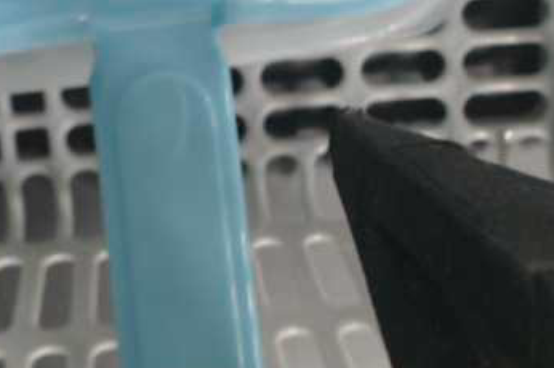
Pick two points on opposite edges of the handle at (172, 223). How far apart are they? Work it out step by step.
Real size: about 2.4 cm
Edge pixels: (108, 231), (245, 216)
Apparent size = sqrt((245 - 108)^2 + (231 - 216)^2) = 138 px
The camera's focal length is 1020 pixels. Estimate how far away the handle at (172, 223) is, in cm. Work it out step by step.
Depth = focal length * real size / apparent size = 1020 * 2.4 / 138 = 17.7 cm
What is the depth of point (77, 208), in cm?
27.2
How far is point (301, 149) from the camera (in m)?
0.284
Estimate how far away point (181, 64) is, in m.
0.175
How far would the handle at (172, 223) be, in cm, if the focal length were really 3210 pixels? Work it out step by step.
Depth = focal length * real size / apparent size = 3210 * 2.4 / 138 = 55.8 cm
